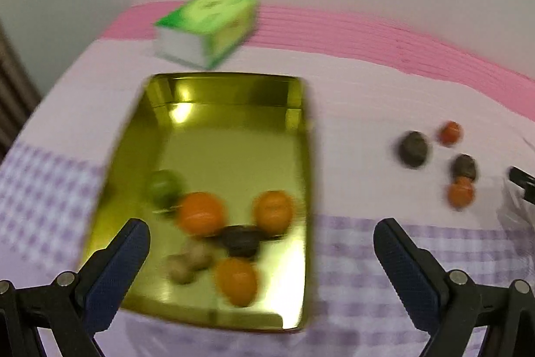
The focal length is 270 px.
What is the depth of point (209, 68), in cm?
35.2
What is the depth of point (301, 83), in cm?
27.2
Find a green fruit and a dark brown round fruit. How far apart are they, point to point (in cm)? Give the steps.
Green fruit: pixel (165, 188), depth ≈ 21.6 cm
Dark brown round fruit: pixel (412, 148), depth ≈ 26.0 cm
Offset across the image ≈ 24.7 cm
Depth offset = 26.0 - 21.6 = 4.4 cm
Total distance = √(offset across the image² + depth offset²) = √(24.7² + 4.4²) = 25.1 cm
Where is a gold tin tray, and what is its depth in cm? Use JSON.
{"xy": [231, 132], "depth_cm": 29.1}
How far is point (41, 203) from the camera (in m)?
0.23
